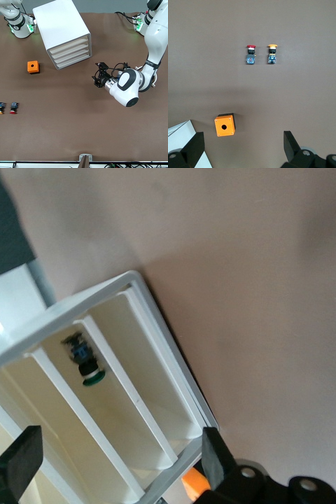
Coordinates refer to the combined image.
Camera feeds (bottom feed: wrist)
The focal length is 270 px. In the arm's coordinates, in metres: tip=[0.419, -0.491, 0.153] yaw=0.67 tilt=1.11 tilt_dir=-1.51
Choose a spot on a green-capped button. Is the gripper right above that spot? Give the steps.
Green-capped button: at (85, 361)
Where the gripper would land: (269, 312)
Offset right in the picture: about -0.176 m
Offset up in the picture: about -0.174 m
Picture right, in the arm's axes = (cos(yaw), sin(yaw)) = (cos(0.67), sin(0.67)) = (0.784, 0.621)
Picture up, in the arm's axes = (-sin(yaw), cos(yaw)) = (-0.621, 0.784)
Move = offset right * picture right + offset up * picture up = -0.176 * (0.784, 0.621) + (-0.174) * (-0.621, 0.784) = (-0.030, -0.246) m
Goal = tip + move = (0.419, -0.491) + (-0.030, -0.246) = (0.389, -0.737) m
Distance to move = sqrt((-0.030)^2 + (-0.246)^2) = 0.248 m
Lined up (within 0.02 m)? 0.248 >= 0.02, so no
